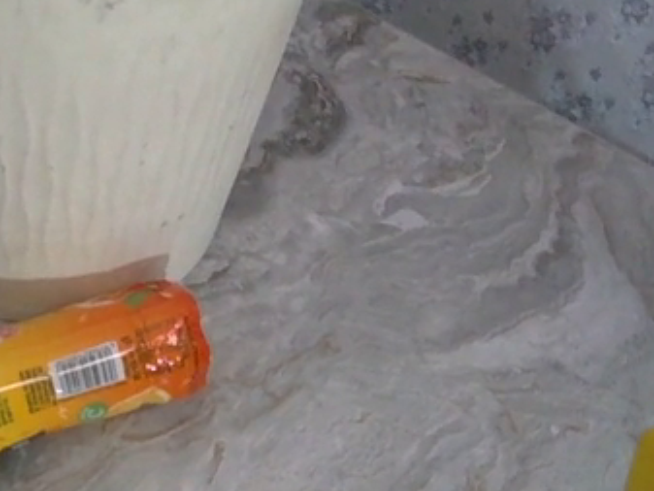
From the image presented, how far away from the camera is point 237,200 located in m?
0.53

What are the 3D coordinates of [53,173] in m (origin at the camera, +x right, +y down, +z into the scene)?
(-0.118, -0.031, 0.315)

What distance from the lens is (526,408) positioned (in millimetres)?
483

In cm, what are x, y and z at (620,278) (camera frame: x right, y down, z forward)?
(21.1, 2.3, 58.6)

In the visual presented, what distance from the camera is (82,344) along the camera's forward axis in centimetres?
35.1

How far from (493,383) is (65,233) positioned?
0.28 m

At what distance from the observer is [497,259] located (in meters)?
0.56

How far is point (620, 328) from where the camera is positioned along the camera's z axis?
55.1 centimetres

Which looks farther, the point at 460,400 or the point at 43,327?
the point at 460,400

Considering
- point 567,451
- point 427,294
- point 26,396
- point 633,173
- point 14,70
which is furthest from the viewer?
point 633,173

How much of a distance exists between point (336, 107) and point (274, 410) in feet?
0.94

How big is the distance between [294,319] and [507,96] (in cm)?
34.9

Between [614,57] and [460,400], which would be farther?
[614,57]

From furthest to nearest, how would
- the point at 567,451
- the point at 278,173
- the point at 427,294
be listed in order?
the point at 278,173
the point at 427,294
the point at 567,451

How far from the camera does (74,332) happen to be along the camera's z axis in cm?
35.3

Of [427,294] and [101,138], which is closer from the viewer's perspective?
[101,138]

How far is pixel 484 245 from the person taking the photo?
56.7 centimetres

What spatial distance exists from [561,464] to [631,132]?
41.5 cm

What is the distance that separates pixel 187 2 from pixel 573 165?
1.565 ft

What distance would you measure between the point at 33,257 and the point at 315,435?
0.590 ft

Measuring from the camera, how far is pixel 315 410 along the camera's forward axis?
1.438 ft

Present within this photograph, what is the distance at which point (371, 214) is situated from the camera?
1.825 feet

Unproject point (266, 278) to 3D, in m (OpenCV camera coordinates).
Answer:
(-0.039, 0.021, 0.490)
